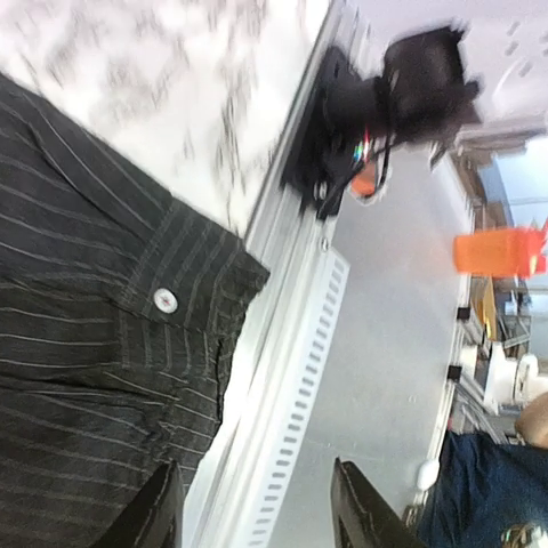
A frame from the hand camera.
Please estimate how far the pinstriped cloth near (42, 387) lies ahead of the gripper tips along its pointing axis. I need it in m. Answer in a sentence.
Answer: In the gripper's forward direction, the gap from the tips to the pinstriped cloth near (42, 387) measures 0.062 m.
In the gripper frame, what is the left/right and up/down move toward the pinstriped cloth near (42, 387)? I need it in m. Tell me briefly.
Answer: It's 0.102 m to the left and 0.025 m down.
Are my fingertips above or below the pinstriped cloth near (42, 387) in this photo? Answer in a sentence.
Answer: The fingertips appear below the pinstriped cloth near (42, 387) in the photo.
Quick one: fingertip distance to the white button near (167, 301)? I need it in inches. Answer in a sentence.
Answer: From the end effector fingertips to the white button near (167, 301) it is 4.7 in.
